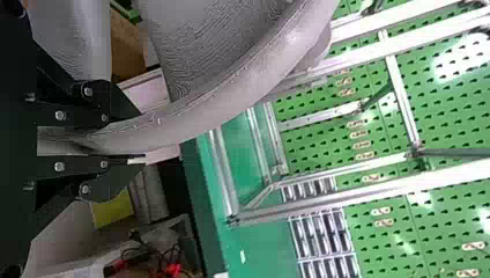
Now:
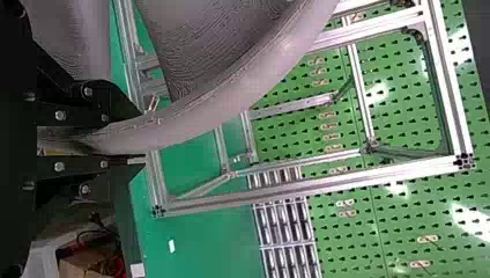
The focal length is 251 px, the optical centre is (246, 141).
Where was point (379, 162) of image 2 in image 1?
[413, 168]
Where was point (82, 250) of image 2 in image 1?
[124, 268]
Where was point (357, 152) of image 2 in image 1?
[400, 157]
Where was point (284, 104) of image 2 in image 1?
[312, 115]
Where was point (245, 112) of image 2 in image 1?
[273, 125]
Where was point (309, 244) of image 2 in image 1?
[349, 256]
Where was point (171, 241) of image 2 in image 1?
[242, 251]
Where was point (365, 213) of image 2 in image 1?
[402, 222]
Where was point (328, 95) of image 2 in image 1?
[356, 103]
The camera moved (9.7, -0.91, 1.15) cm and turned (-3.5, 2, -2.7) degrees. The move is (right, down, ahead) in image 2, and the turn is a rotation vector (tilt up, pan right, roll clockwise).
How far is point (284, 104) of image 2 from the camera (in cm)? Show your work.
Same point in image 1: (312, 115)
Lens distortion: small
Without the rotation = (312, 115) rotated by (3.5, -2, 2.7) degrees = (305, 103)
Parallax in x = 305 - 284 = 21 px
Pixels from centre = 305 - 246 = 59 px
Depth = (focal length * move right - pixels from centre * move ahead) / parallax = (251 * 9.7 - 59 * 1.15) / 21 = (2434.7 - 67.85) / 21 = 2366.85 / 21 = 112.7 cm
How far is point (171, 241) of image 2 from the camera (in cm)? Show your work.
Same point in image 1: (242, 251)
Lens distortion: small
Without the rotation = (242, 251) rotated by (3.5, -2, 2.7) degrees = (229, 233)
Parallax in x = 229 - 171 = 58 px
Pixels from centre = 229 - 246 = -17 px
Depth = (focal length * move right - pixels from centre * move ahead) / parallax = (251 * 9.7 - (-17) * 1.15) / 58 = (2434.7 - (-19.55)) / 58 = 2454.25 / 58 = 42.3 cm
